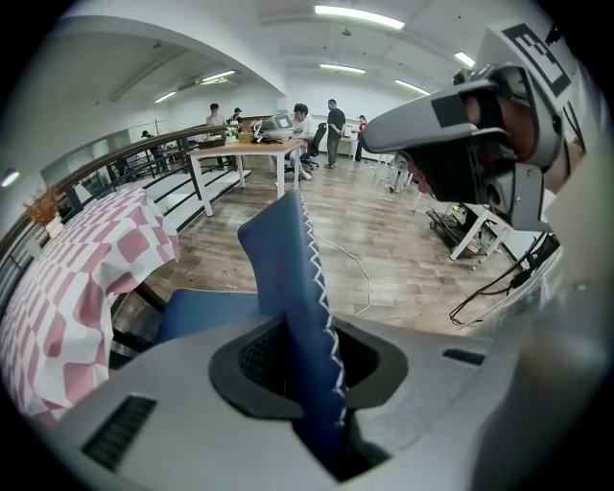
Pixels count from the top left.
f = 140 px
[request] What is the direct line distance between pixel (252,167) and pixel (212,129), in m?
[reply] 1.546 m
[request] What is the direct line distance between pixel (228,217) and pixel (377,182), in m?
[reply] 3.054 m
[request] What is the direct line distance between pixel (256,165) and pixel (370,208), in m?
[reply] 2.869 m
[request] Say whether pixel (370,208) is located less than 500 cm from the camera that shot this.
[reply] yes
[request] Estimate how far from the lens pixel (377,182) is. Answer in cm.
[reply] 292.5 cm
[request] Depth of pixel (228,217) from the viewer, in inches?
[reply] 60.4 in
